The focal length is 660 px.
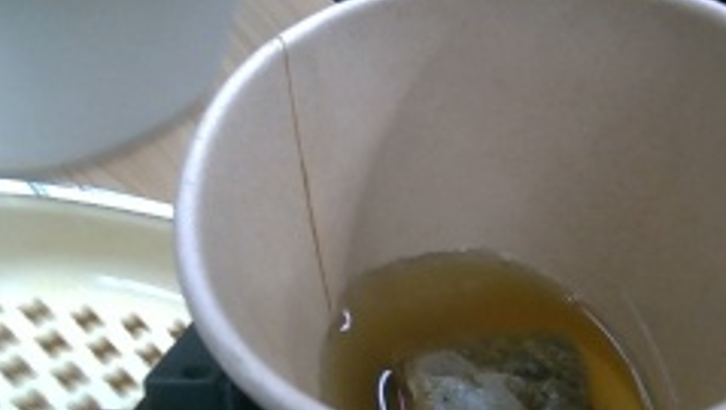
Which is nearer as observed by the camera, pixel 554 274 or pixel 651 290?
pixel 651 290

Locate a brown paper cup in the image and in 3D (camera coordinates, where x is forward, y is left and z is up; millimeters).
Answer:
(536, 192), at (120, -32, 2)

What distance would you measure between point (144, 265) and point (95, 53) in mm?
153

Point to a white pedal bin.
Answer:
(34,25)

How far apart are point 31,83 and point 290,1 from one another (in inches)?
10.85

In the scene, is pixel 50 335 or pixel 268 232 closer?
pixel 268 232

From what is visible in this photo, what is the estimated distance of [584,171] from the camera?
0.109 meters

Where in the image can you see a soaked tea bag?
(496, 396)

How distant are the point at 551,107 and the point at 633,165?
0.016 metres

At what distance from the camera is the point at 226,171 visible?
7.7 centimetres

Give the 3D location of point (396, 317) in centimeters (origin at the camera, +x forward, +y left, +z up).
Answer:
(12.9, -0.7, -2.2)

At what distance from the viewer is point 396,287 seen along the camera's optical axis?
0.425ft

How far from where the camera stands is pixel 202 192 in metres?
0.071

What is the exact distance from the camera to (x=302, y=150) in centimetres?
9.2

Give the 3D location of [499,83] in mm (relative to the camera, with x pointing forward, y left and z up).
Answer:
(100, -21, 18)

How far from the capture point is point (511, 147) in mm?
112

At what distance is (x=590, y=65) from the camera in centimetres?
9.2

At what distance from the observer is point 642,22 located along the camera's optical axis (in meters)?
0.085

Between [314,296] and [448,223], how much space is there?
0.034m

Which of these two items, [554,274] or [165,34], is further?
[165,34]
